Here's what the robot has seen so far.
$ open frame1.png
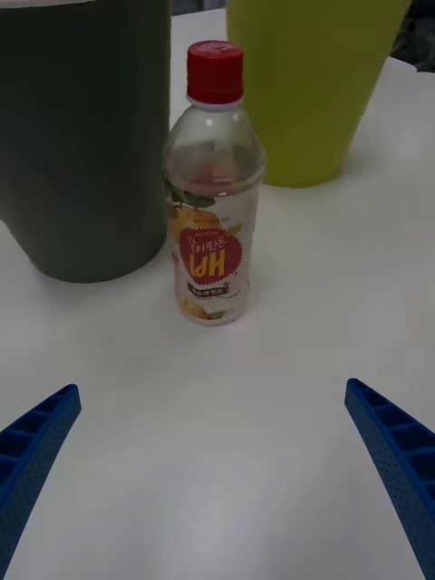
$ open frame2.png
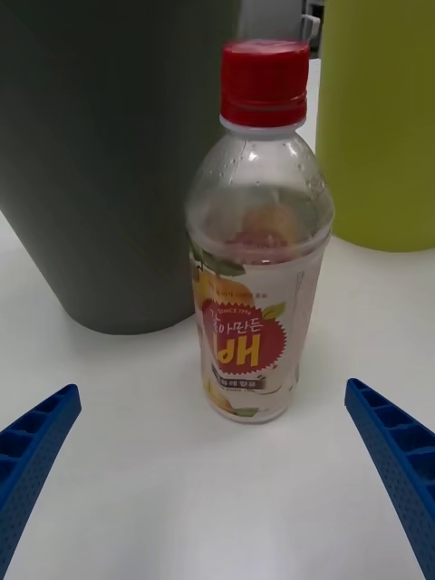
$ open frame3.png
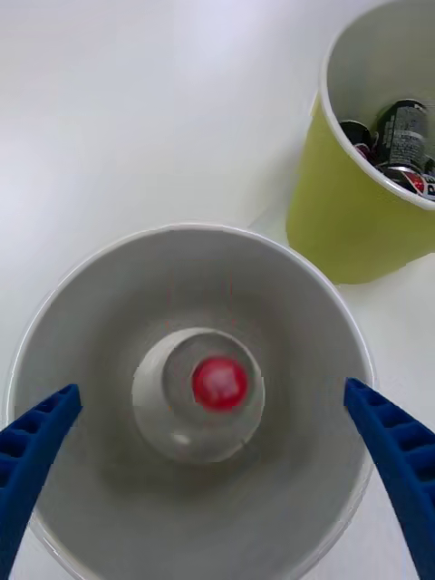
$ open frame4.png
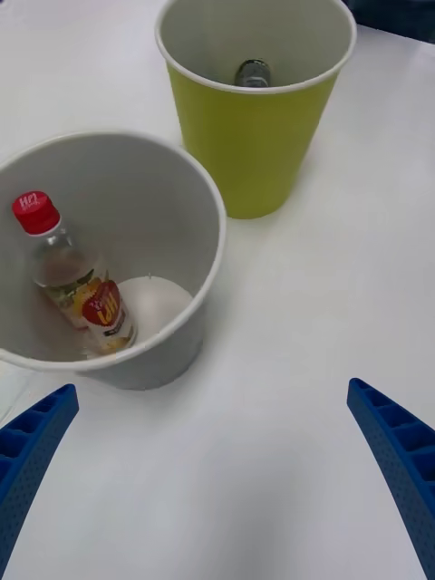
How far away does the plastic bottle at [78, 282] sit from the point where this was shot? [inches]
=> 12.5 inches
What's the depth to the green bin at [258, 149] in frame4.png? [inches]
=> 15.7 inches
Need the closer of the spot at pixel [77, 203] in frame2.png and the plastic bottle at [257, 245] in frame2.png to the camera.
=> the plastic bottle at [257, 245] in frame2.png
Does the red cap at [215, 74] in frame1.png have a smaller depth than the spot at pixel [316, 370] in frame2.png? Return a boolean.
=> true
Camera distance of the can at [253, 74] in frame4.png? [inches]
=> 17.3 inches
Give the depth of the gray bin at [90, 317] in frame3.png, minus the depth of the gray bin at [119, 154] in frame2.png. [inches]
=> 3.1 inches
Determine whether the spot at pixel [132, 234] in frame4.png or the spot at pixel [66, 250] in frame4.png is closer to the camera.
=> the spot at pixel [66, 250] in frame4.png
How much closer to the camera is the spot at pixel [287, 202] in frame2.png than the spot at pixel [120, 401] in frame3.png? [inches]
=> 8.6 inches
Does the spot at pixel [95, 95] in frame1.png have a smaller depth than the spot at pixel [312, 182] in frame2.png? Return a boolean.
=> false
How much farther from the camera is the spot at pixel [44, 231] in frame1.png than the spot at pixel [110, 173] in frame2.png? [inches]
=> 4.2 inches
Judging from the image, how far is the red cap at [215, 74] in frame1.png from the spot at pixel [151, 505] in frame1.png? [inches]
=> 10.2 inches
